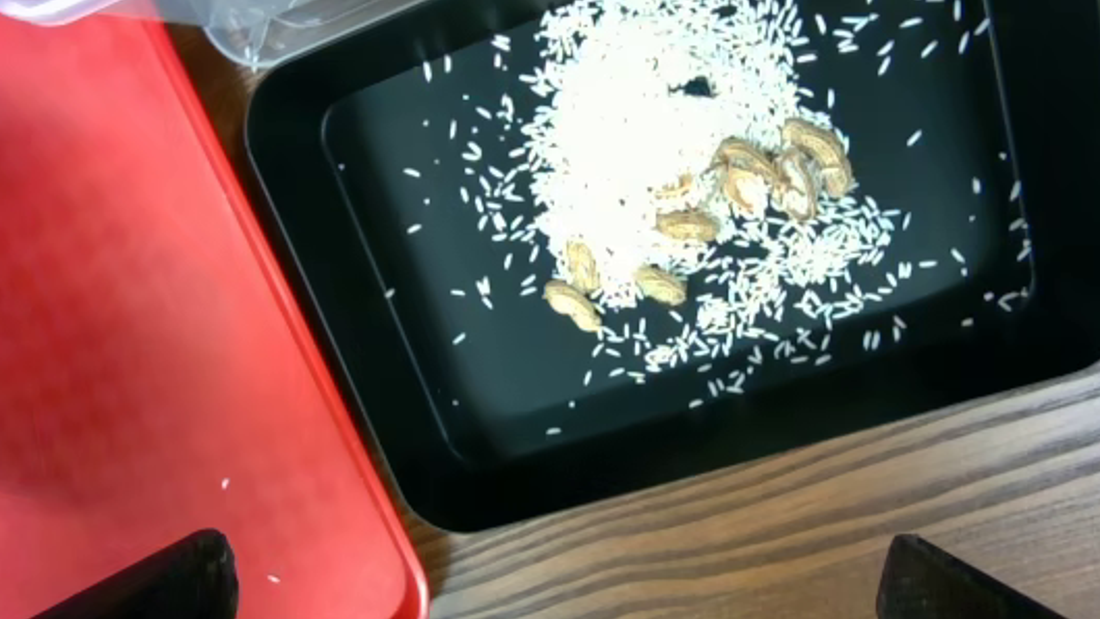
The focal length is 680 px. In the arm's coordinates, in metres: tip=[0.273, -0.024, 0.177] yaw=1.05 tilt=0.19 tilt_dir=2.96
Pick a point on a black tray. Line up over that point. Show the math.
Black tray: at (459, 404)
Going straight down, the gripper lands at: (587, 291)
Offset right in the image ≈ -0.055 m
Offset up in the image ≈ -0.051 m
Image right, in the arm's axes = (cos(yaw), sin(yaw)) = (cos(1.05), sin(1.05)) = (0.498, 0.867)
Image up, in the arm's axes = (-sin(yaw), cos(yaw)) = (-0.867, 0.498)
Move = offset right × image right + offset up × image up = -0.055 × (0.498, 0.867) + (-0.051) × (-0.867, 0.498) = (0.017, -0.073) m
New position = tip + move = (0.273, -0.024) + (0.017, -0.073) = (0.290, -0.097) m
Distance to move = √(0.017² + (-0.073)²) = 0.075 m
Lined up before the move (within 0.02 m)? 0.075 ≥ 0.02, so no
